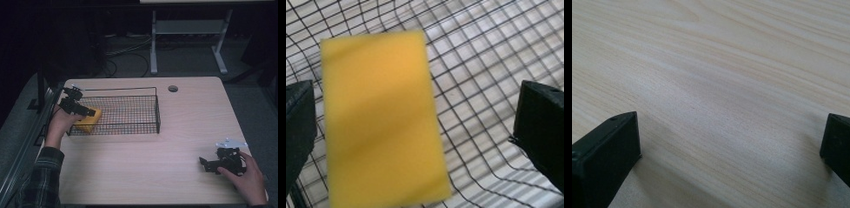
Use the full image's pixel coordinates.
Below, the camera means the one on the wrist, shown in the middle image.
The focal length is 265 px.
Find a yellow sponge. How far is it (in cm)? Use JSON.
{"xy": [381, 119], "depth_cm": 15.4}
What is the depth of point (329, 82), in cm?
16.0
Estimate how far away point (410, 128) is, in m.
0.152
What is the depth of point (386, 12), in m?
0.211
